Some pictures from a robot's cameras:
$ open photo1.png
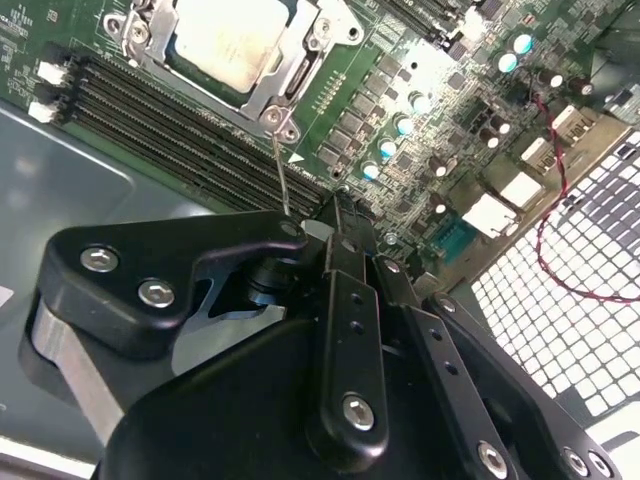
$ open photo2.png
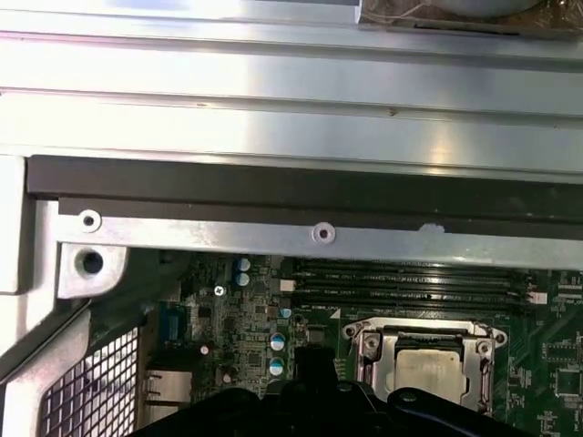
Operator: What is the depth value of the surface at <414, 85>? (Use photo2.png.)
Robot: about 10.0 inches
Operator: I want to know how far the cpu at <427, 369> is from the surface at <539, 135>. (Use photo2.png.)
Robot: about 7.2 inches
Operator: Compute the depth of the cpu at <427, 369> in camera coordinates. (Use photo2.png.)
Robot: about 8.5 inches
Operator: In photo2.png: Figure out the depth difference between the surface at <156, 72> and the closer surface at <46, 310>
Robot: about 6.8 inches
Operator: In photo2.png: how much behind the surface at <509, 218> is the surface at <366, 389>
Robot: about 1.5 inches
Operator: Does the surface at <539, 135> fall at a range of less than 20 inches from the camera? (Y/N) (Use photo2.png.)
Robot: Y
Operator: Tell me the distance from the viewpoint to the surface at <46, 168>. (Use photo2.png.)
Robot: about 3.0 inches
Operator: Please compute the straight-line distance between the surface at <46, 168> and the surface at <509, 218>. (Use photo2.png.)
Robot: about 3.9 inches
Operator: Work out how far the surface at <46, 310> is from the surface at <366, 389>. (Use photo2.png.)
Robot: about 3.7 inches
